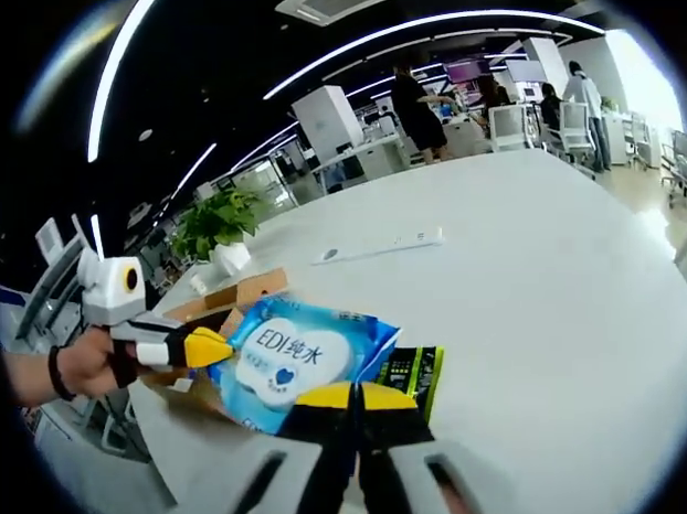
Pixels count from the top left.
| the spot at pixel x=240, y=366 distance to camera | 163 mm |
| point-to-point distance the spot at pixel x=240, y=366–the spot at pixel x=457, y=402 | 194 mm |
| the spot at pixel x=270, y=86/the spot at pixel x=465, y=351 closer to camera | the spot at pixel x=465, y=351 |
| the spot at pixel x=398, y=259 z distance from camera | 399 mm |
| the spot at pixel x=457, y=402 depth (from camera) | 161 mm |
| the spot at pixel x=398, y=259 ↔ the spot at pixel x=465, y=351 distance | 219 mm |
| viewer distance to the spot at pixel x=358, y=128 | 5217 mm |
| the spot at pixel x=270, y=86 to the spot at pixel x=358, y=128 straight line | 2552 mm |
